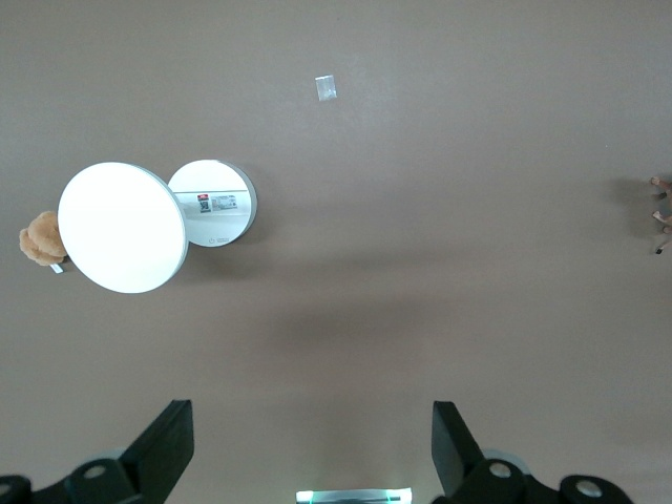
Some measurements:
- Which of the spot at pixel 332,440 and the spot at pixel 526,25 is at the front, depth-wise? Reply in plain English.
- That would be the spot at pixel 526,25.
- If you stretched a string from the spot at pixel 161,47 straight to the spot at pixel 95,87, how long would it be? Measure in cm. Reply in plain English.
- Just about 10.7 centimetres.
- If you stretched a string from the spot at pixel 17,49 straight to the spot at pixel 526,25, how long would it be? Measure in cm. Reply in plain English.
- Looks like 67.2 centimetres.
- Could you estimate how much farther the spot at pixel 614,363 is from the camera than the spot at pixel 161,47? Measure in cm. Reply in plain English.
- Looks like 10.0 centimetres.
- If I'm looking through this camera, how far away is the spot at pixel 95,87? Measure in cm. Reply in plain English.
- Roughly 54.8 centimetres from the viewpoint.
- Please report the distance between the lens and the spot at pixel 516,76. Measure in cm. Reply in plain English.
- It's roughly 54.0 centimetres from the lens.
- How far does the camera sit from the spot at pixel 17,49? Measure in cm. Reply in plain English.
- Depth: 53.7 centimetres.
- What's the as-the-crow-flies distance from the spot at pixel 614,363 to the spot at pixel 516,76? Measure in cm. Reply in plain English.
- Looks like 46.5 centimetres.
